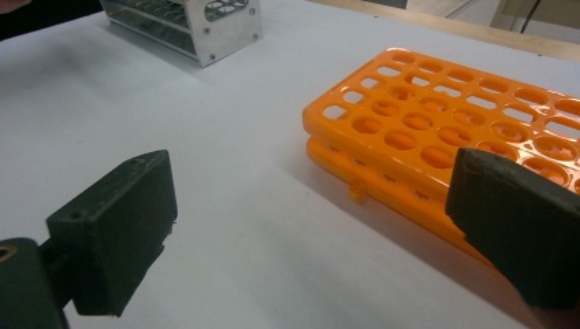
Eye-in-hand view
Of the point at 409,246 and the point at 104,285, which sits deeper in the scene? Use a full sentence.
Answer: Out of the point at 409,246 and the point at 104,285, the one further from the camera is the point at 409,246.
What's the spatial distance between the point at 469,240 and the point at 104,285? Use a full sentence.
Answer: The estimated distance from the point at 104,285 to the point at 469,240 is 9.1 cm.
what is distance of the point at 320,277 to the camera
Use a full sentence.
Answer: The camera sees the point at 320,277 at a depth of 16.9 cm.
